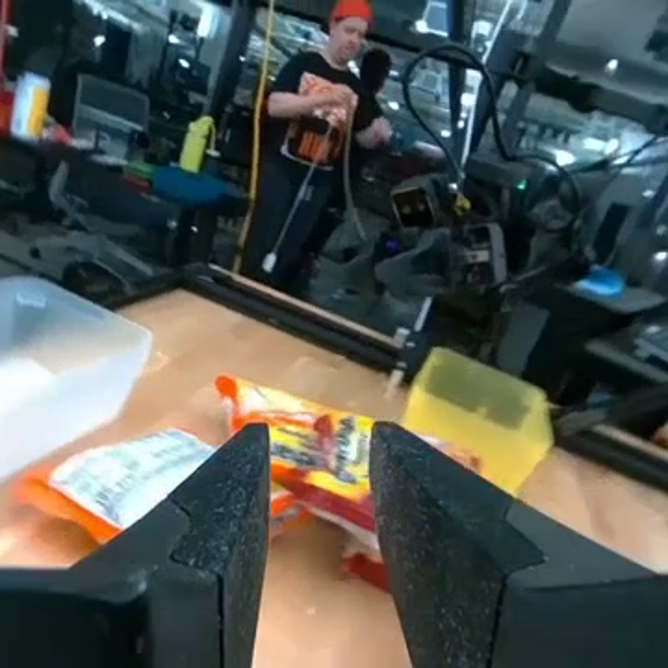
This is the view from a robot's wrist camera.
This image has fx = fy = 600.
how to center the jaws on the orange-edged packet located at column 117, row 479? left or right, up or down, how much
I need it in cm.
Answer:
Left by 9.1 centimeters and down by 13.4 centimeters
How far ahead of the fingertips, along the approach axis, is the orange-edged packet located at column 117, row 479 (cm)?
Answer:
19.4 centimeters
